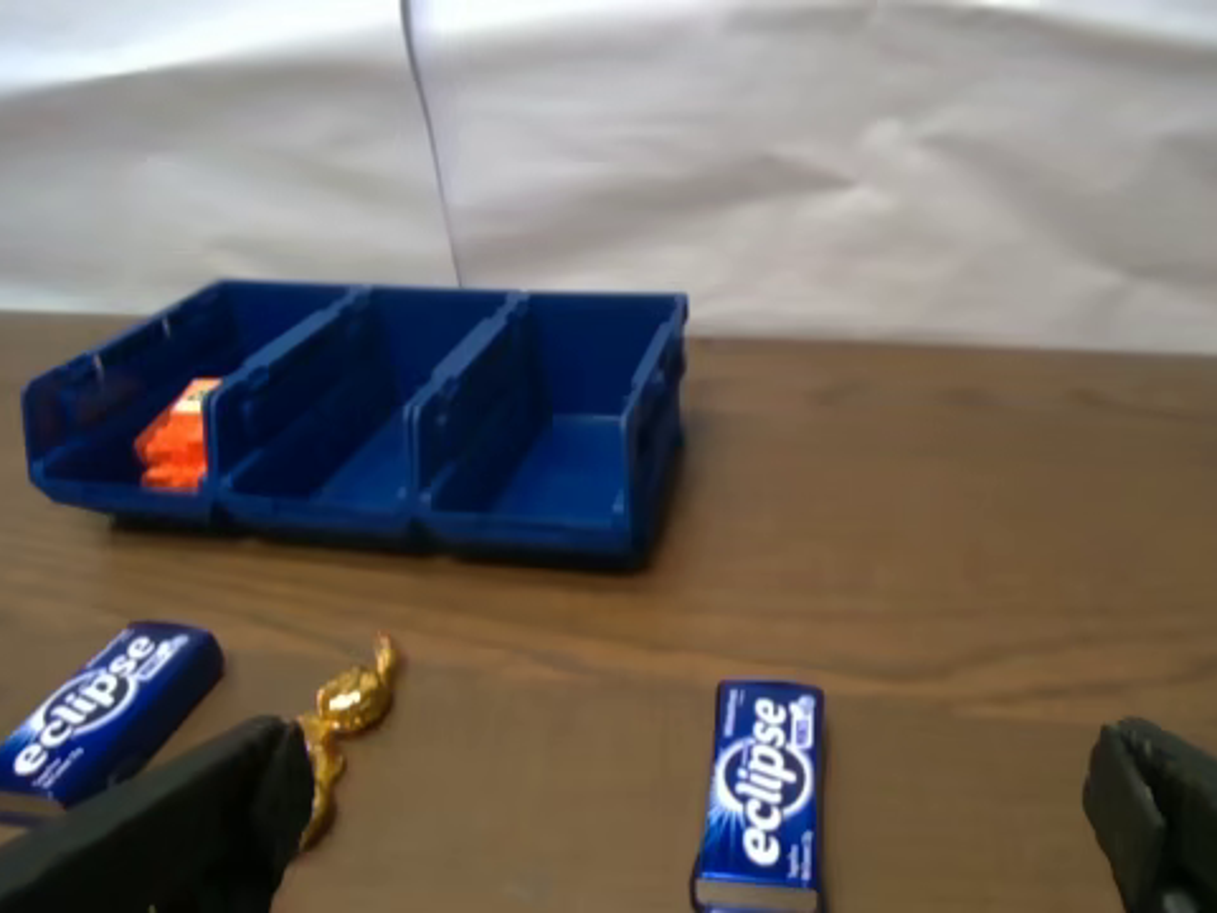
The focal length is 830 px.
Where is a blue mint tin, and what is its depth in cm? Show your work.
Pixel: (756, 873)
Opposite edges: (708, 796), (820, 796)
Size in pixels = 820 − 708 = 112 px
Actual size ≈ 3.5 cm
Distance from the camera = focal length × actual size ÷ size in pixels = 830 × 3.5 ÷ 112 = 25.9 cm
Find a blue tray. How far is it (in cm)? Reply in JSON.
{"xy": [437, 417], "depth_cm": 37.8}
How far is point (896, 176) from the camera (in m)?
0.546
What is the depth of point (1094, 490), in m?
0.445
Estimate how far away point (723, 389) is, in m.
0.553
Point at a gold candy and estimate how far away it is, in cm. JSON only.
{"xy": [356, 696], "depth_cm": 31.2}
